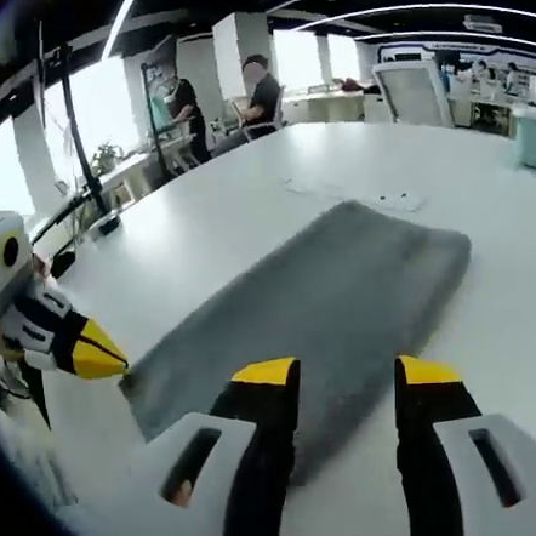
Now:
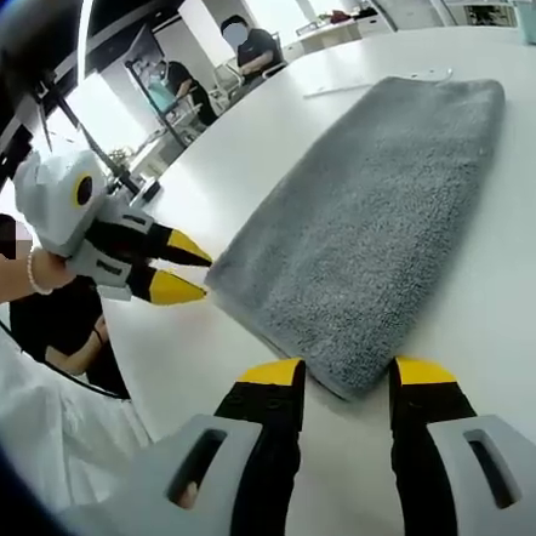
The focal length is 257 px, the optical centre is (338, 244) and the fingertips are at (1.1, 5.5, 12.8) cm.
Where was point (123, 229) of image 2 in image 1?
[43, 308]
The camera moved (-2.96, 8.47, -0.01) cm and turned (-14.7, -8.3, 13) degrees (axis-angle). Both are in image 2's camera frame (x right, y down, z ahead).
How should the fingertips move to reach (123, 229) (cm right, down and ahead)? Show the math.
In image 1: (43, 308)
Lens distortion: too large to triangulate
Depth ≈ 17.0 cm
Right of the camera ≈ -19.4 cm
Down from the camera ≈ -1.4 cm
Offset = (right, down, depth) − fingertips = (-19.4, -1.4, 17.0) − (1.1, 5.5, 12.8) = (-20.5, -6.9, 4.2) cm
Would the fingertips close on that exact spot? no
